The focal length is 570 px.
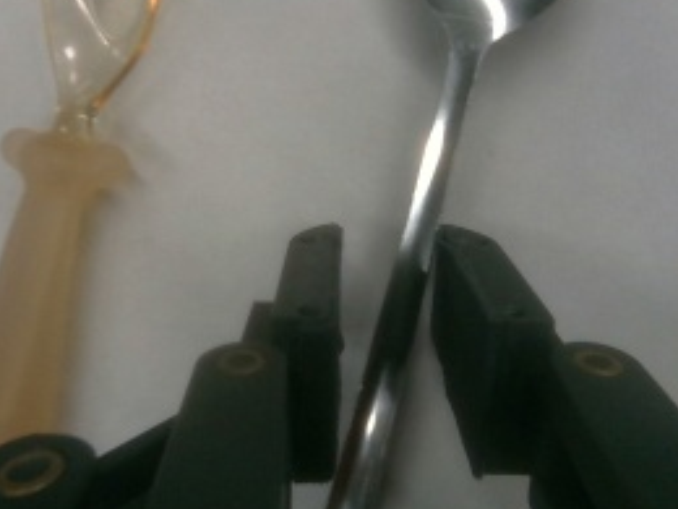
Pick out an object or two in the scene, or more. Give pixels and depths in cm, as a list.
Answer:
- amber plastic spoon (48, 259): 10.9 cm

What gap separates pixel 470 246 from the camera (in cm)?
8.6

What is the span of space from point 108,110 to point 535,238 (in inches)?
3.63

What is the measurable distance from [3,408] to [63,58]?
7.2cm

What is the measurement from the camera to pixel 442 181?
4.34 inches

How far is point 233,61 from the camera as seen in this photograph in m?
0.117

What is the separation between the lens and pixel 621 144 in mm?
110

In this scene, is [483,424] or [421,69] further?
[421,69]

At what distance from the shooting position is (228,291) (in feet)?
0.382

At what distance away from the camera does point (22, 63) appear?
4.79 inches

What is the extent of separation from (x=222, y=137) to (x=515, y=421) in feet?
0.261

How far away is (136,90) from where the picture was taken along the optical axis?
0.119m

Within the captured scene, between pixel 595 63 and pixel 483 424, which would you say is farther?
pixel 595 63

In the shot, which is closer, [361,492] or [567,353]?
[567,353]

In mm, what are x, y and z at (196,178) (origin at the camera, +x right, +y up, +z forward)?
(-30, 16, 117)

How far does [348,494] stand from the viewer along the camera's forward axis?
0.109 metres

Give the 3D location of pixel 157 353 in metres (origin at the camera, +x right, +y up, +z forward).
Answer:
(-0.037, -0.020, 0.117)

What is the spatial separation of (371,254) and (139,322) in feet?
0.164
